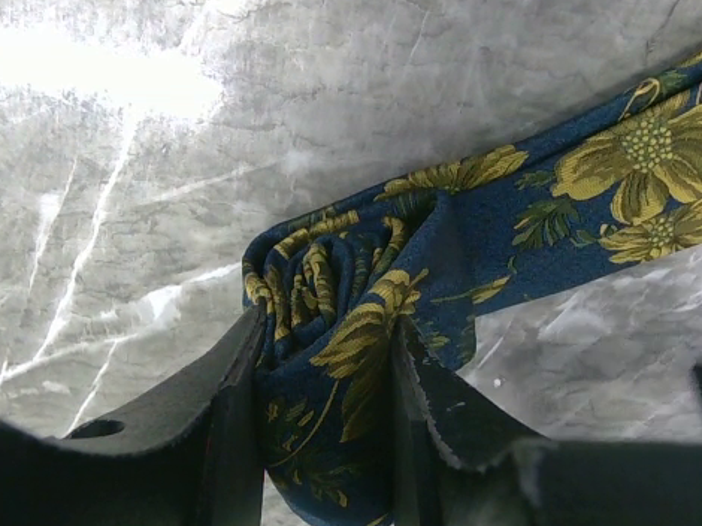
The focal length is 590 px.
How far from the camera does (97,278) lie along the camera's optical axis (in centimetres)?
18.2

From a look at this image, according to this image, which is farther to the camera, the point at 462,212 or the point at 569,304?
the point at 569,304

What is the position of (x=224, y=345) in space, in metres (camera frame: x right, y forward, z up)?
(-0.026, 0.121, -0.017)

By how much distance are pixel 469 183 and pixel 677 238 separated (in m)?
0.067

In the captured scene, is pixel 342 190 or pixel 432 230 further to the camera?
pixel 342 190

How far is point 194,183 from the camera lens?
0.166m

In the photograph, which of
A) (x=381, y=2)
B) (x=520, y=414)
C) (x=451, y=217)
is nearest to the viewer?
(x=381, y=2)

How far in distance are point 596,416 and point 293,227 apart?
0.145 m

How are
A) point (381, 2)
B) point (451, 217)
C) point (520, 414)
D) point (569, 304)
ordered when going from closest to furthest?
point (381, 2)
point (451, 217)
point (569, 304)
point (520, 414)

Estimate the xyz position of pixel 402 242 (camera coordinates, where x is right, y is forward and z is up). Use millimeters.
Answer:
(13, 151, 5)

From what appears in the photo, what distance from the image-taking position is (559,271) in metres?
0.180

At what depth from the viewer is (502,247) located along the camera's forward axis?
172 millimetres

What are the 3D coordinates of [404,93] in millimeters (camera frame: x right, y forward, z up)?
(14, 154, 45)

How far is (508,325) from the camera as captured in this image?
0.654ft

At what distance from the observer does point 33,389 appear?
207 mm

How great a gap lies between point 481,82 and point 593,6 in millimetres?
32

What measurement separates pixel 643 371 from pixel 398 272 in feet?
0.430

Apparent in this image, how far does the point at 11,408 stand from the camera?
0.696 ft

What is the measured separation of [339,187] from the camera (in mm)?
168

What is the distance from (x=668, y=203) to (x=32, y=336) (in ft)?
0.667

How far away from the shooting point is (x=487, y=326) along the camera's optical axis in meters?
0.200

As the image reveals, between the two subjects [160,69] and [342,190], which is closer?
[160,69]

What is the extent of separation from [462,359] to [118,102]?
0.391 feet
